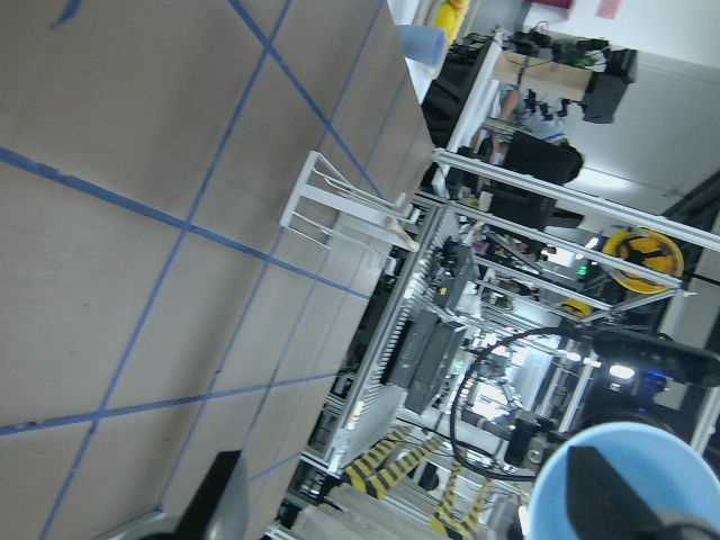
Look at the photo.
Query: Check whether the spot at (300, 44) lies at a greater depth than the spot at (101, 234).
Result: yes
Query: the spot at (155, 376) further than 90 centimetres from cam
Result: no
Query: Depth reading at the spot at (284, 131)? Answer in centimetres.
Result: about 73.9 centimetres
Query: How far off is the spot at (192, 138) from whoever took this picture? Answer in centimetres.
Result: about 57.2 centimetres
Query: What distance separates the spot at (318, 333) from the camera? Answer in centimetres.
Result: about 121.3 centimetres
